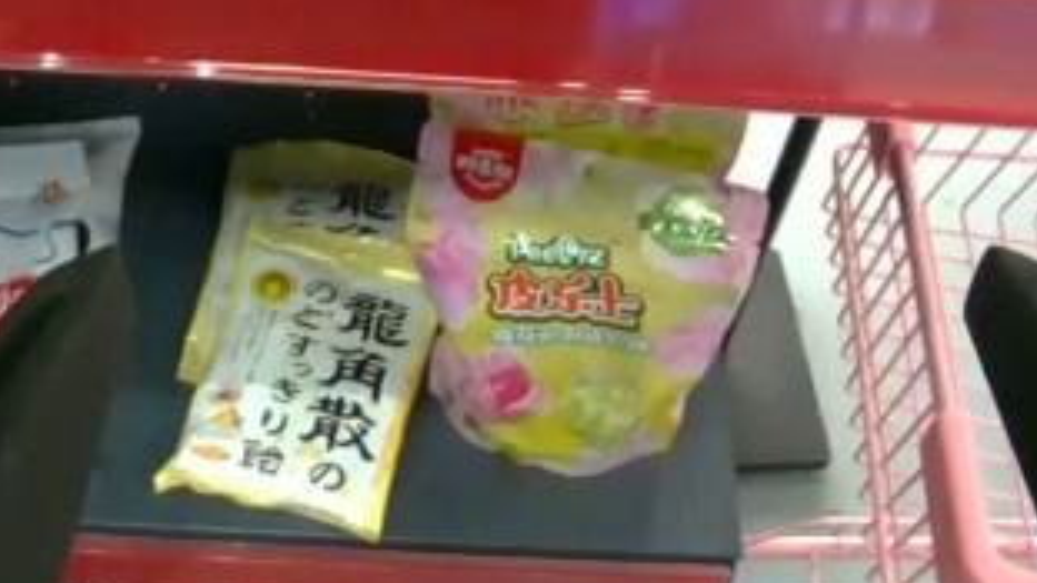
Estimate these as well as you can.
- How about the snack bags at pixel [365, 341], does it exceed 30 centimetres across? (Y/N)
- N
